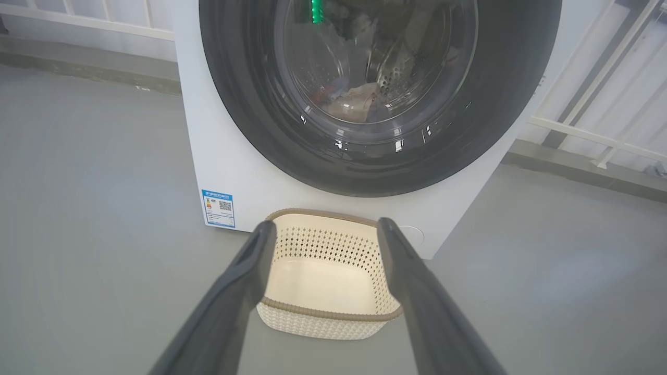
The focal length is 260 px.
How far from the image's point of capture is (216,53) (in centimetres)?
34.3

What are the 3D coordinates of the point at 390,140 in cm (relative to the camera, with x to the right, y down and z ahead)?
(10.1, -7.3, 44.3)

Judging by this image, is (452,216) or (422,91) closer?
(422,91)

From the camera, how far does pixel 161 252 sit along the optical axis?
0.534m

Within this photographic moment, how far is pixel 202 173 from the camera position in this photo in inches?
19.84

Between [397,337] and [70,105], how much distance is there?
53.09 inches

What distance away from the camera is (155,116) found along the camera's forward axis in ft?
3.242

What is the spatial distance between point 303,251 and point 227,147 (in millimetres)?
283

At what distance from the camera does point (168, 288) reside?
1.572 ft

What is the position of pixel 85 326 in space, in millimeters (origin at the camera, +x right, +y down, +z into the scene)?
(-407, 237, 399)

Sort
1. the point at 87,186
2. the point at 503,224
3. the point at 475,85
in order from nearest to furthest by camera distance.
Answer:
the point at 475,85, the point at 87,186, the point at 503,224

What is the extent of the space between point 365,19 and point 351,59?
0.057m

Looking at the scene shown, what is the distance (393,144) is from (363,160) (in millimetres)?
58

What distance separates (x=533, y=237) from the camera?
0.828 m

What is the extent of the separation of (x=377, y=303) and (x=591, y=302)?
60.7 centimetres

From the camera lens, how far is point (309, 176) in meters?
0.457

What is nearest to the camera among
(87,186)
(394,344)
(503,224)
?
(394,344)

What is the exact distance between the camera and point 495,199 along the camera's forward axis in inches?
38.69

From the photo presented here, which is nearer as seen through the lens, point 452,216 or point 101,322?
point 101,322

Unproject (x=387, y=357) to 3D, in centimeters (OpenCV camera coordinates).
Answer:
(10.0, 31.3, 45.3)

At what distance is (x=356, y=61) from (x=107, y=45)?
138.7 centimetres

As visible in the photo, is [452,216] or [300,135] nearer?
[300,135]

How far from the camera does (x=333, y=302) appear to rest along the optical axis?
20.68 inches
